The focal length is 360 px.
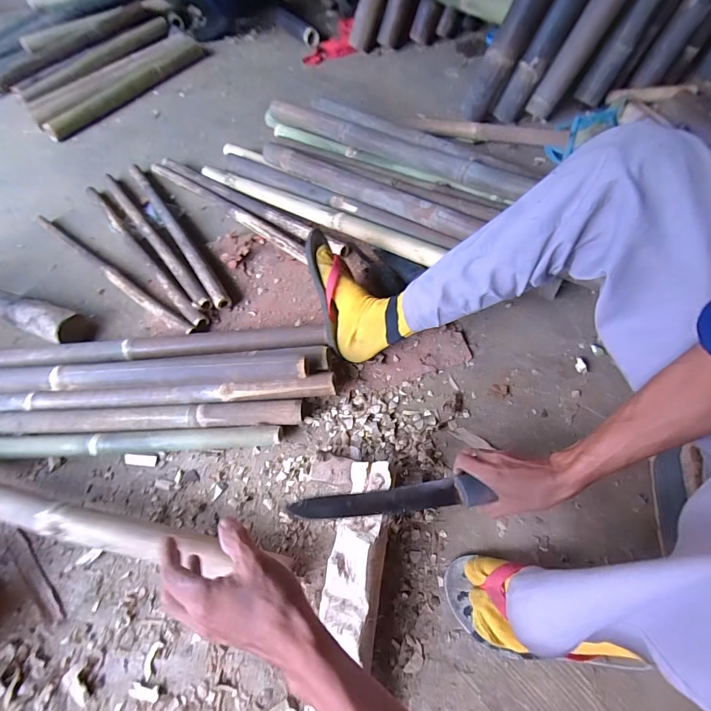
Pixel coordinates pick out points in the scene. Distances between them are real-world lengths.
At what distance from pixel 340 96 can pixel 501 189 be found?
710 millimetres

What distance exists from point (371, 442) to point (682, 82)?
1.13 meters

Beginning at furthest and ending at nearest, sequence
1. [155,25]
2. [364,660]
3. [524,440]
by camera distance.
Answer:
[155,25] > [524,440] > [364,660]

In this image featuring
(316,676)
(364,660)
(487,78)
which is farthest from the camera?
(487,78)

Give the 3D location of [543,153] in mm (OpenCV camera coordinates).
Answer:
(444, -477, 859)

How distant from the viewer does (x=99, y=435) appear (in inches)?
22.71

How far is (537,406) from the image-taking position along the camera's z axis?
58.7cm

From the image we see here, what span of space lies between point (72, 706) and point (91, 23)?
2024 millimetres

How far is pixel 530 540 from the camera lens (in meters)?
0.49

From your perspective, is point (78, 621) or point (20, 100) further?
point (20, 100)

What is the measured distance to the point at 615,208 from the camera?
1.188 feet

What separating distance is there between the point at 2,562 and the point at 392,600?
55.9 centimetres

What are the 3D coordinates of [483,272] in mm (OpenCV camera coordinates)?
(164, -106, 466)

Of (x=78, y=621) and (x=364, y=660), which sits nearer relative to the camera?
(x=364, y=660)

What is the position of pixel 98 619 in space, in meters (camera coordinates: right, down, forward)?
(-0.340, 0.349, 0.480)

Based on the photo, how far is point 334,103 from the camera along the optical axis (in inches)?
36.67

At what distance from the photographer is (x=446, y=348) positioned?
2.111ft

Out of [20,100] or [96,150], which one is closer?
[96,150]

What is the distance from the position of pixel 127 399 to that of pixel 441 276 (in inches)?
21.16

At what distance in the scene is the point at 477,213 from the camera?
0.69m

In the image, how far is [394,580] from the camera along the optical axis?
48.3 centimetres

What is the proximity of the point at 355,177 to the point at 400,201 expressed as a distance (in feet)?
0.45

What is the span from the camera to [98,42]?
137.7cm
